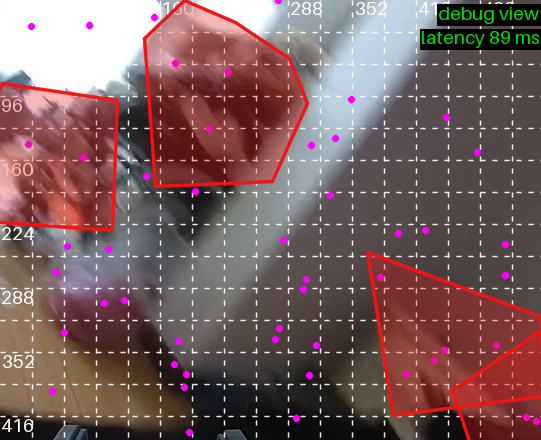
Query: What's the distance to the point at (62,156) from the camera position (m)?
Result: I'd estimate 1.73 m.
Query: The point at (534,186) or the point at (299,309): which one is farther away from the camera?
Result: The point at (534,186) is more distant.
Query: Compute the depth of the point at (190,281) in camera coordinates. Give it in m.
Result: Depth: 1.66 m.
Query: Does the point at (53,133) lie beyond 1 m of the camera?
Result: Yep.
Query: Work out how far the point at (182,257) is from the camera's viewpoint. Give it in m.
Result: 1.66 m or so.
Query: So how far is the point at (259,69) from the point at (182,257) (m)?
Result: My estimate is 0.60 m.
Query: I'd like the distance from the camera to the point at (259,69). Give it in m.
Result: Its depth is about 1.70 m.
